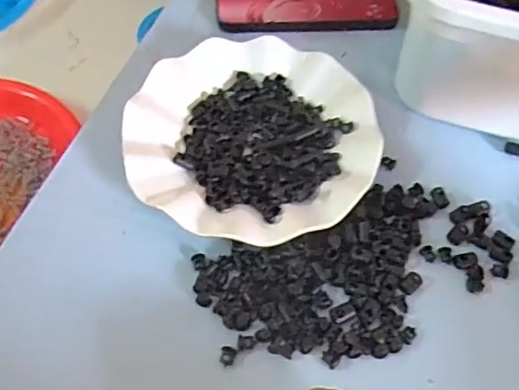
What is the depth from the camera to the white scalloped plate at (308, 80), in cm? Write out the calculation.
Edge pixels: (121, 141), (383, 141)
Actual size parallel to the image plane ≈ 19.5 cm
Apparent size = 383 - 121 = 262 px
Focal length ≈ 550 px
Distance from the camera = focal length * actual size / apparent size = 550 * 19.5 / 262 = 40.9 cm
